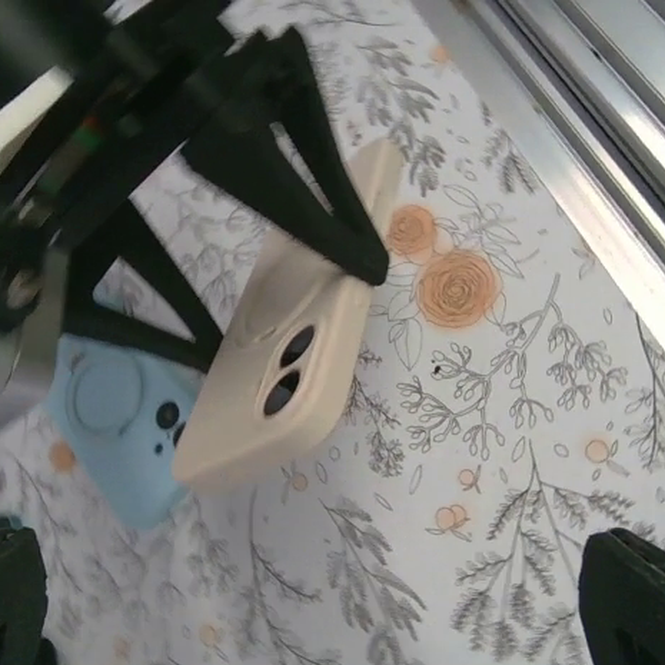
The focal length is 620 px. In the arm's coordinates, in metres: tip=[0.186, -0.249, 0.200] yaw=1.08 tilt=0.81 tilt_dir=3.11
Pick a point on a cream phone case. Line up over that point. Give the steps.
Cream phone case: at (276, 385)
Spot straight below the gripper: (507, 531)
Offset right in the image ≈ -0.043 m
Offset up in the image ≈ 0.044 m
Image right, in the arm's axes = (cos(yaw), sin(yaw)) = (cos(1.08), sin(1.08)) = (0.471, 0.882)
Image up, in the arm's axes = (-sin(yaw), cos(yaw)) = (-0.882, 0.471)
Move = offset right × image right + offset up × image up = -0.043 × (0.471, 0.882) + 0.044 × (-0.882, 0.471) = (-0.059, -0.017) m
Target = tip + move = (0.186, -0.249) + (-0.059, -0.017) = (0.127, -0.266) m
Distance to move = √((-0.059)² + (-0.017)²) = 0.061 m
Lined up before moving (within 0.02 m)? 0.061 ≥ 0.02, so no
